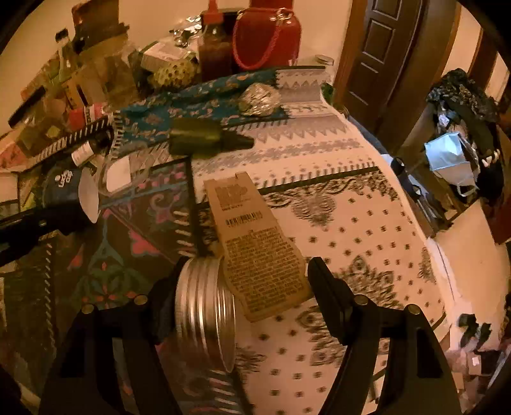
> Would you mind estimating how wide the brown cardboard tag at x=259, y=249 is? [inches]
Around 1.7 inches.
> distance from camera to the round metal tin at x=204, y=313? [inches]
Around 3.2 inches.
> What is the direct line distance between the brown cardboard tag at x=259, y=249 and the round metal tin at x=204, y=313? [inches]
Around 2.2 inches.
